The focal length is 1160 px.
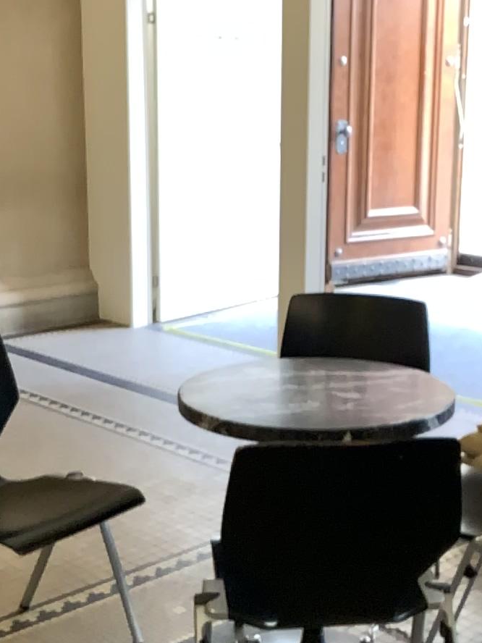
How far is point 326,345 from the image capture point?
10.6 ft

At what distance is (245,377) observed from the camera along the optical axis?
2.86 metres

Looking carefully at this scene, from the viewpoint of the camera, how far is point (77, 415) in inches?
189

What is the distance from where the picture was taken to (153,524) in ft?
12.4
